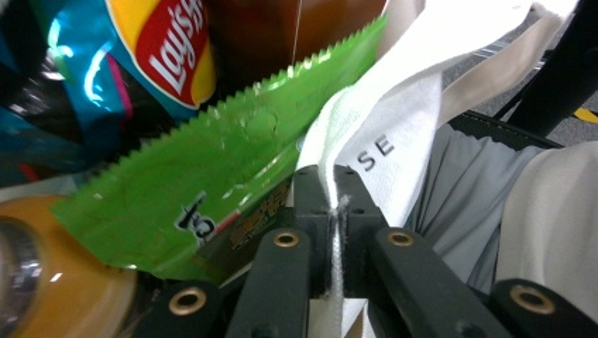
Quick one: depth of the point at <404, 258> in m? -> 0.063 m
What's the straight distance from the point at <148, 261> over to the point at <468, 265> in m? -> 0.254 m
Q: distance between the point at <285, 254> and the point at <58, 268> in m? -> 0.074 m
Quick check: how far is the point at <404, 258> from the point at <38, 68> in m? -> 0.118 m
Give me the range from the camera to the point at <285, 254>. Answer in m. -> 0.065 m
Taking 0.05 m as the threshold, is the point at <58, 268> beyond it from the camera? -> yes
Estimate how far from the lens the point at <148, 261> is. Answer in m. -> 0.104 m
